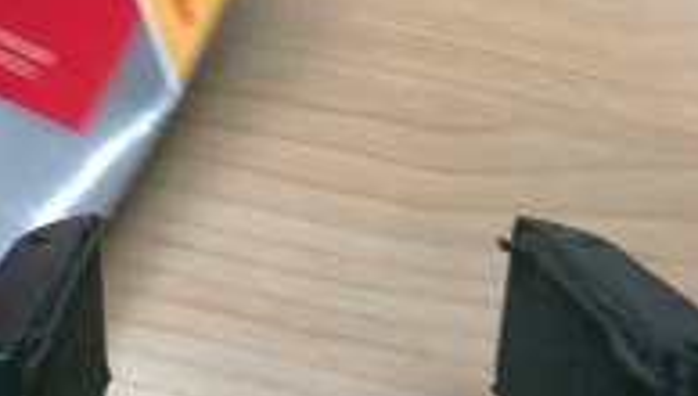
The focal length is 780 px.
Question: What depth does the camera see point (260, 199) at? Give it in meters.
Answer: 0.147 m

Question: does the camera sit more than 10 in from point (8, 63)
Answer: No

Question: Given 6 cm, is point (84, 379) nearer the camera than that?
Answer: No

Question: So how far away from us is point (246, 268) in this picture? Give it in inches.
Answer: 5.5 in

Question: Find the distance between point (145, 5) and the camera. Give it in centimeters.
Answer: 14.8 cm

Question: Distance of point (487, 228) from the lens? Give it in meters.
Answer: 0.144 m

